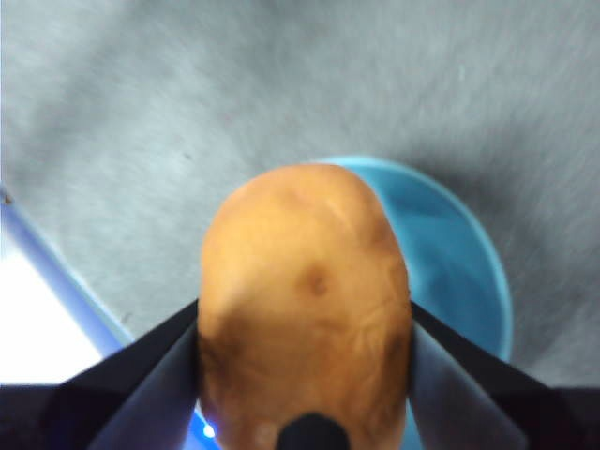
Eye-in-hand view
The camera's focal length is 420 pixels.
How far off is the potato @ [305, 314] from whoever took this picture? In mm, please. Approx. 90 millimetres.
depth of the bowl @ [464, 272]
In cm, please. Approx. 18.3 centimetres.
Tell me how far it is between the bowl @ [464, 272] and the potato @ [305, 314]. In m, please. Approx. 0.115 metres.
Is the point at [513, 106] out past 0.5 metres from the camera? No.
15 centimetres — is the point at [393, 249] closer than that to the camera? Yes.
